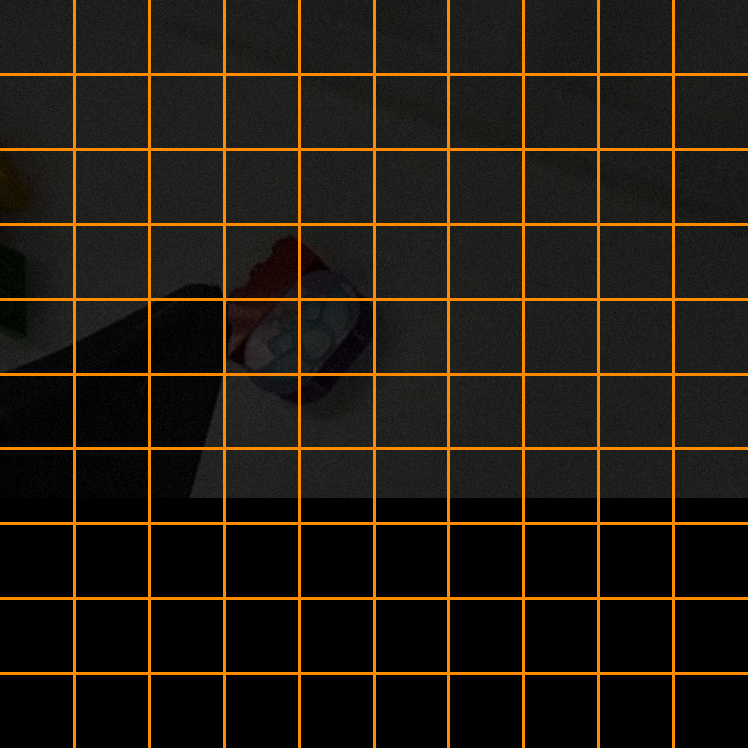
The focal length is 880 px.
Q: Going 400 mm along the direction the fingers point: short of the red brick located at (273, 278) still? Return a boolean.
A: false
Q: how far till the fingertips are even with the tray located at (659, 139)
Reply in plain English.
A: Roughly 201 mm.
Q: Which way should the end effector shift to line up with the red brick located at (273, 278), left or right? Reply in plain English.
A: For the red brick located at (273, 278), it's left.
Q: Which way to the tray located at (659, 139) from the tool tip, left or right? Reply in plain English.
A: Looks like right.
